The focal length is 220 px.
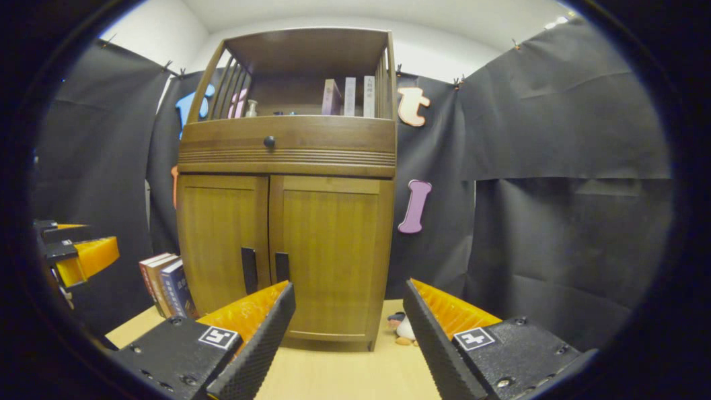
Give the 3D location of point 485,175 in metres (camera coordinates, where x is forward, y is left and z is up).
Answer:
(0.948, -0.667, 0.142)

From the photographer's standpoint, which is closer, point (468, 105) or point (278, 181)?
point (278, 181)

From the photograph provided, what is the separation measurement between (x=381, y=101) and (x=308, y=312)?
0.747 m

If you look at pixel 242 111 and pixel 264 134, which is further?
pixel 242 111

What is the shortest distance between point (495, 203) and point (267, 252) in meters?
0.993

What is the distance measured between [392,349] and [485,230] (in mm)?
781

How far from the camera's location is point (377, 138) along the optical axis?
1.565ft

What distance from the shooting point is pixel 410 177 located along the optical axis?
3.829ft

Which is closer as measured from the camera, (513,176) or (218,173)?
(218,173)

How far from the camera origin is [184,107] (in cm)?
86.3

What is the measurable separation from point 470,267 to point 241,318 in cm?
123.3

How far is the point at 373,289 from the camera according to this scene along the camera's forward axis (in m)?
0.490

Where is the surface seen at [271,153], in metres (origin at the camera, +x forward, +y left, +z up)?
(0.459, 0.194, 0.121)

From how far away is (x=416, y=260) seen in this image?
1179 mm

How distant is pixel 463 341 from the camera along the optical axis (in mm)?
65

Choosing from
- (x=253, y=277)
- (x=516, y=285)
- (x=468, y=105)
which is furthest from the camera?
(x=468, y=105)

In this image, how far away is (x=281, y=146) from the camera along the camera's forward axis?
46.1 cm

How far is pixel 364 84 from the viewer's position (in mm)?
717

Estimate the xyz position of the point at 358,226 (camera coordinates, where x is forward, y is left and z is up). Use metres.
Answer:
(0.477, -0.006, -0.068)

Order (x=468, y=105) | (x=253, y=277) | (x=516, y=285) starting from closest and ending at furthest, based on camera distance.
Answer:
(x=253, y=277) < (x=516, y=285) < (x=468, y=105)

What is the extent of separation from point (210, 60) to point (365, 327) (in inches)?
42.94

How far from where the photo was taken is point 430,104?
117.2cm

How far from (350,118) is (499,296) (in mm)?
983
